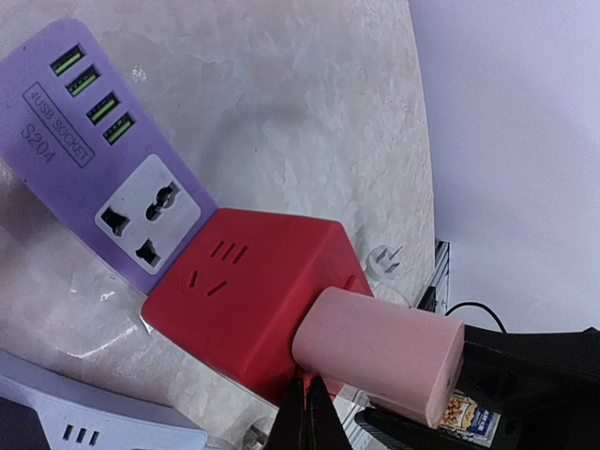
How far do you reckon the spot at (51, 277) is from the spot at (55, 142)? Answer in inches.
2.3 inches

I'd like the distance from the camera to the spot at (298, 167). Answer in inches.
8.9 inches

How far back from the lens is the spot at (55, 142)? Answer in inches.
3.2 inches

